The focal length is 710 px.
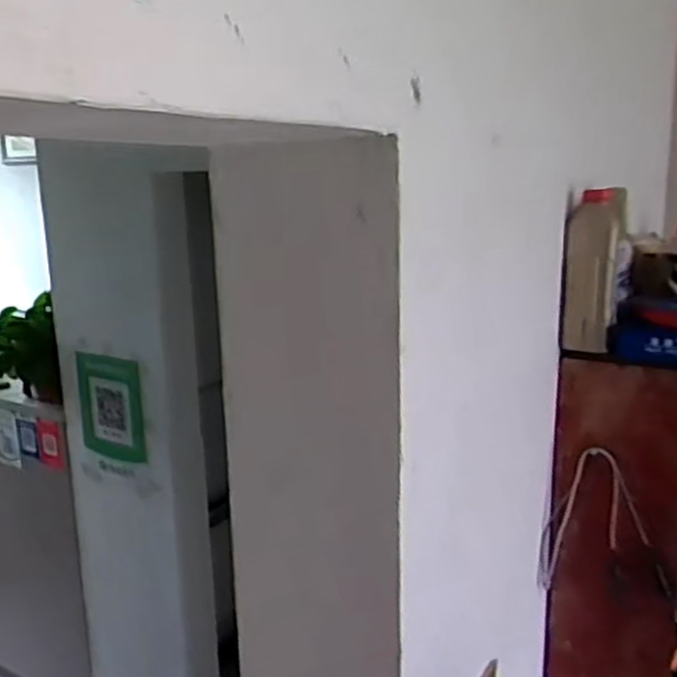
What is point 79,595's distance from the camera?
2.496 metres

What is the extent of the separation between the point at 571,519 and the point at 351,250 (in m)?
0.857

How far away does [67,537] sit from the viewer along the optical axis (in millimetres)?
2469

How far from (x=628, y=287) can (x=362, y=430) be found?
30.99 inches

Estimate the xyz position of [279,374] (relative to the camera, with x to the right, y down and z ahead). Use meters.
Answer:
(-0.076, 0.046, 0.916)

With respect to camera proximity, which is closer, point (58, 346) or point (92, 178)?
point (92, 178)

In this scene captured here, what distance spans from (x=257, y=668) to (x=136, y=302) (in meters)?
1.258

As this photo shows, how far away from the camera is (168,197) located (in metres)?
1.974

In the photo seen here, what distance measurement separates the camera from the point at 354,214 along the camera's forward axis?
0.795 metres

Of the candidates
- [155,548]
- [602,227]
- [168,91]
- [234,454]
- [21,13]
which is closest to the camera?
[21,13]

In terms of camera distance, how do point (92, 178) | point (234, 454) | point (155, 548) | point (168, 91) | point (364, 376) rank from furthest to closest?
point (155, 548) → point (92, 178) → point (234, 454) → point (364, 376) → point (168, 91)

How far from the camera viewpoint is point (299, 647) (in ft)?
3.346

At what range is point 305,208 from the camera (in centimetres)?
84.0

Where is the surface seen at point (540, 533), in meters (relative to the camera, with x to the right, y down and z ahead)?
(0.406, 0.392, 1.434)

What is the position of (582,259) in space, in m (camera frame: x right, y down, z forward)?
(0.450, -0.145, 1.319)

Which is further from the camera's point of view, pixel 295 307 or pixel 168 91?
pixel 295 307

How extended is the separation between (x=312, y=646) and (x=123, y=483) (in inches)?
54.11

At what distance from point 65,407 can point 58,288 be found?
38.5 centimetres

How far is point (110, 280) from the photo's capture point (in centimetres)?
210.2

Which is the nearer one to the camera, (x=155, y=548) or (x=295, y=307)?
(x=295, y=307)

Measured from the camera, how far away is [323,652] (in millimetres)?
990

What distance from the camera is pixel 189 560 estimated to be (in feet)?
7.217

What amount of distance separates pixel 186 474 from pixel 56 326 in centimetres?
62.5
